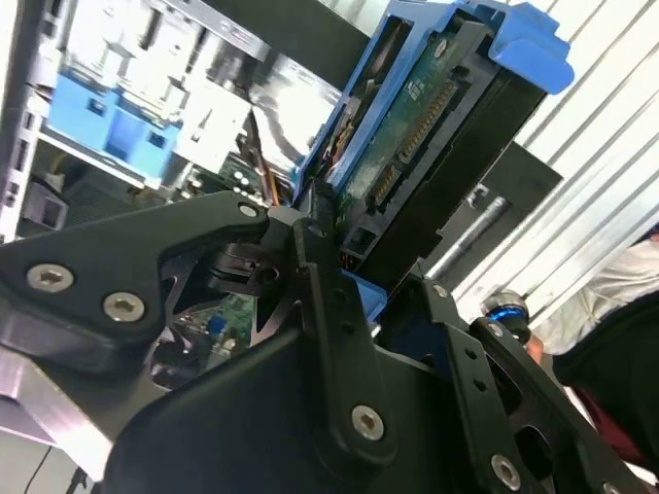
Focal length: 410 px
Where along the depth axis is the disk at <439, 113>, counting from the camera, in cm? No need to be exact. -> 10
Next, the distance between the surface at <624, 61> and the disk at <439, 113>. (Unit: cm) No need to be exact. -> 45
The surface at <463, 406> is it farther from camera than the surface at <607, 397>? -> No.
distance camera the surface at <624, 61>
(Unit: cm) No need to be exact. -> 42
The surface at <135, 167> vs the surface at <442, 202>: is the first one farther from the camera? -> Yes.
